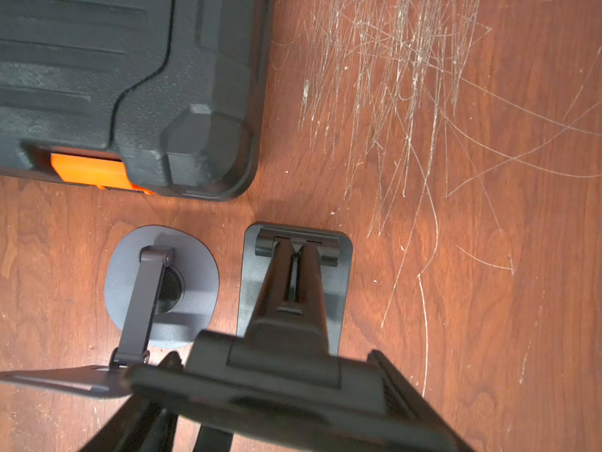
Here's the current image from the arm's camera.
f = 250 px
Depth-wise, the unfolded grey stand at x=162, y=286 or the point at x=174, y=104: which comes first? The point at x=174, y=104 is closest.
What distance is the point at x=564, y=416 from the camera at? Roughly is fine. The depth is 212 mm.
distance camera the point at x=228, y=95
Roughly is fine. The point at x=228, y=95 sits about 102 mm away.
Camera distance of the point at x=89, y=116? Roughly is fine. Approximately 95 mm.
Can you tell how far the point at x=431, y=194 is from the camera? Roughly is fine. It's roughly 192 mm from the lens.
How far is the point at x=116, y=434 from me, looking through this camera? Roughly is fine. It's 58 mm away.
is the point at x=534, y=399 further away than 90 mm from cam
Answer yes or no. yes
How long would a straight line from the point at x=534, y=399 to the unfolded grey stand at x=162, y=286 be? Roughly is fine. Best guess: 283 mm.
